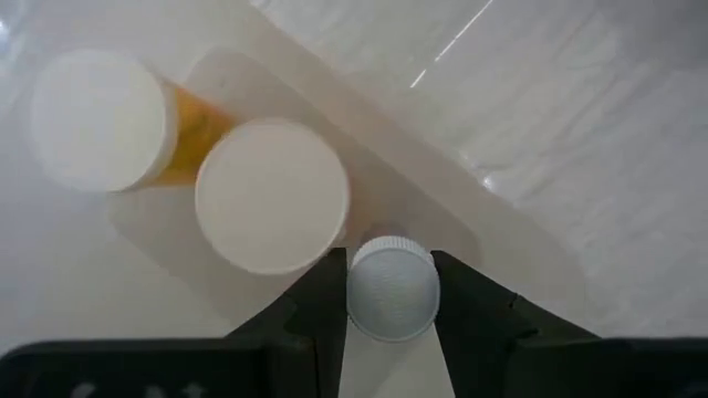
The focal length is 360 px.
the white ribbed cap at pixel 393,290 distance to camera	0.110 m
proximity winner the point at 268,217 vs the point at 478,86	The point at 268,217
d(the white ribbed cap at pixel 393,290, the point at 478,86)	0.118 m
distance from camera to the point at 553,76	0.174 m
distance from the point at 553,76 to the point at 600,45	0.026 m
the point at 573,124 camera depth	0.175 m
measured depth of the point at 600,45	0.171 m
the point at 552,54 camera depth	0.173 m
